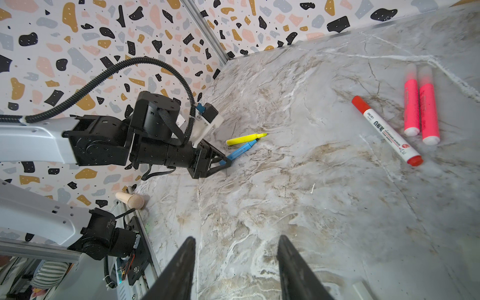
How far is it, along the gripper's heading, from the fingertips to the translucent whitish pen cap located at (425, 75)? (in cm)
22.4 centimeters
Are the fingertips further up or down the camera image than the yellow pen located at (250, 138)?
Down
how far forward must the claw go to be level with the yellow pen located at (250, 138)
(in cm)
32.8 centimeters
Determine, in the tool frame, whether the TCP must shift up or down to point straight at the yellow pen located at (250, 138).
Down
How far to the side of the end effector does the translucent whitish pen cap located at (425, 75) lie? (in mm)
Right: 295 millimeters
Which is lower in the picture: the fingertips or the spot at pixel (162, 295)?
The spot at pixel (162, 295)
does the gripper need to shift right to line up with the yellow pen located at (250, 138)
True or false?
True
